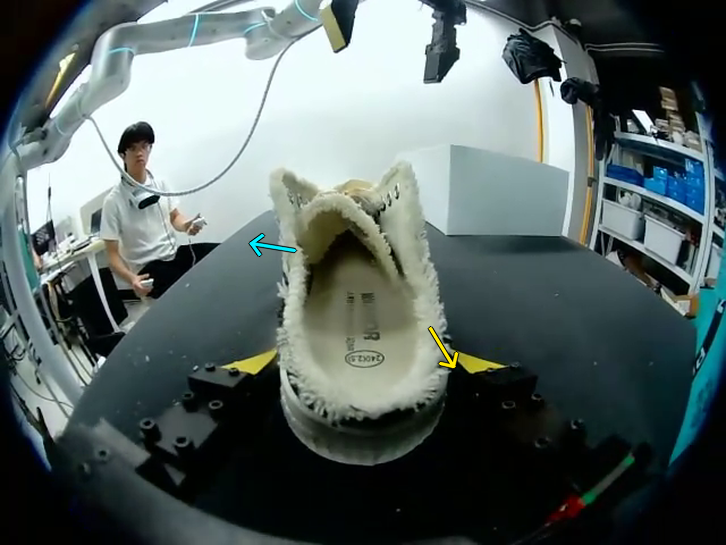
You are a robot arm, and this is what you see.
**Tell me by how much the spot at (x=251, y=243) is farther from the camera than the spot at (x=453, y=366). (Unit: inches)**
10.0

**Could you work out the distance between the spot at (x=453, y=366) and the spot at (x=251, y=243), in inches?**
13.7

